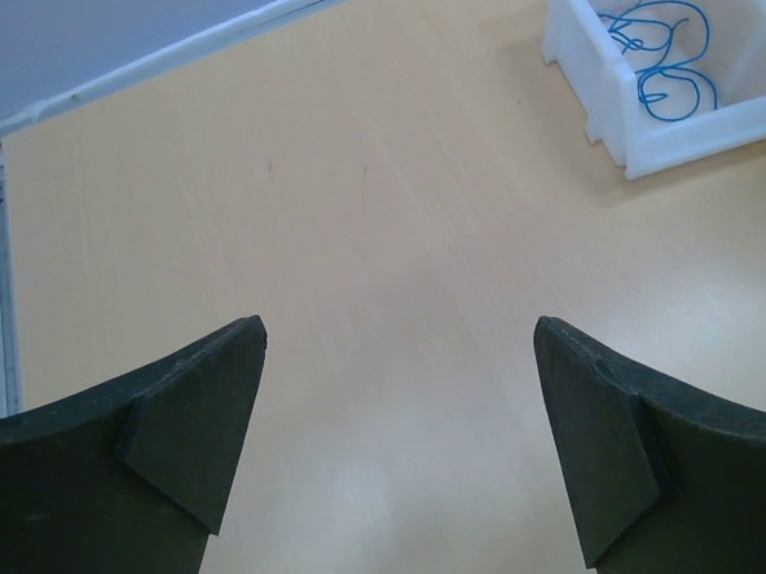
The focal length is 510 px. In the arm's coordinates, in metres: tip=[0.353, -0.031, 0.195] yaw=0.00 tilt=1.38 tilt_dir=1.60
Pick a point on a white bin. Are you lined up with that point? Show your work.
White bin: pixel (606, 96)
Going straight down, the gripper lands at: (448, 436)
Gap right in the image ~ 0.124 m
Gap up in the image ~ 0.223 m
Image right, in the arm's axes = (cos(yaw), sin(yaw)) = (cos(0.00), sin(0.00)) = (1.000, 0.000)
Image up, in the arm's axes = (-sin(yaw), cos(yaw)) = (0.000, 1.000)
Move = gap right * image right + gap up * image up = 0.124 * (1.000, 0.000) + 0.223 * (0.000, 1.000) = (0.124, 0.223) m
New position = tip + move = (0.353, -0.031) + (0.124, 0.223) = (0.477, 0.192) m
Distance to move = sqrt(0.124**2 + 0.223**2) = 0.255 m
Lined up (within 0.02 m)? 0.255 >= 0.02, so no
